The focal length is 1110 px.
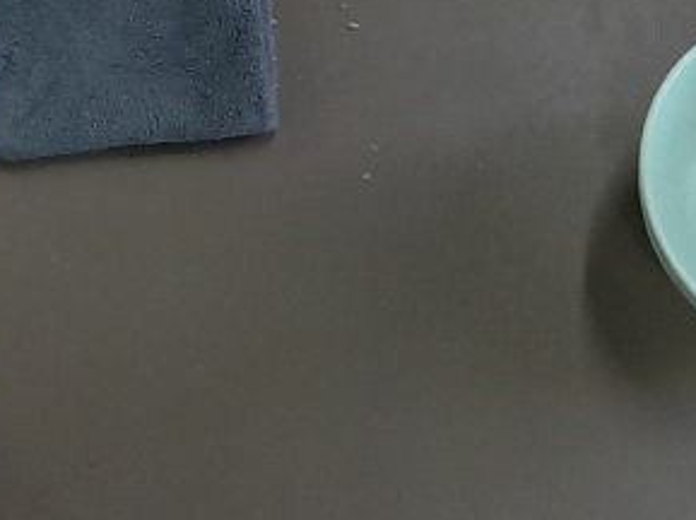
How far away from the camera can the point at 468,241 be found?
44.7cm

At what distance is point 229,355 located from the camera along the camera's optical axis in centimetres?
44.0

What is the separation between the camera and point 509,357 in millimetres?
437

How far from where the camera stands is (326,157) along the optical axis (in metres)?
0.46

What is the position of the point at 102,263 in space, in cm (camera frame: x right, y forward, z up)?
(-9.8, 45.0, -0.1)

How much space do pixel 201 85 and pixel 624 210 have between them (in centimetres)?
18.0

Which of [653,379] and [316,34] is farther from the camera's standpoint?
[316,34]

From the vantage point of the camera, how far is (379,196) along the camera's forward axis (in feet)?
1.48

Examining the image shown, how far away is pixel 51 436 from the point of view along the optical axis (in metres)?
0.44

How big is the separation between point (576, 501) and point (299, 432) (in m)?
0.11

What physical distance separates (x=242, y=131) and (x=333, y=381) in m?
0.11

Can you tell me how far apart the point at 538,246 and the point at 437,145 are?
58mm

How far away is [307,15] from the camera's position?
47.1 centimetres

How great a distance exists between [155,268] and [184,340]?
0.104 feet

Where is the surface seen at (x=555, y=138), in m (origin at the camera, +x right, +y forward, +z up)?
(0.085, 0.455, 0.050)

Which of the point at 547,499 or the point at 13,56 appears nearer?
the point at 547,499

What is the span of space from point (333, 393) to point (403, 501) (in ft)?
0.16

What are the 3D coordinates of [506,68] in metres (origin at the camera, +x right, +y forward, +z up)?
(0.067, 0.463, 0.081)

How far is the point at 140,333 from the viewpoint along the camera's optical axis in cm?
44.3

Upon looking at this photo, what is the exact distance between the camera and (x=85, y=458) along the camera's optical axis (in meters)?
0.43
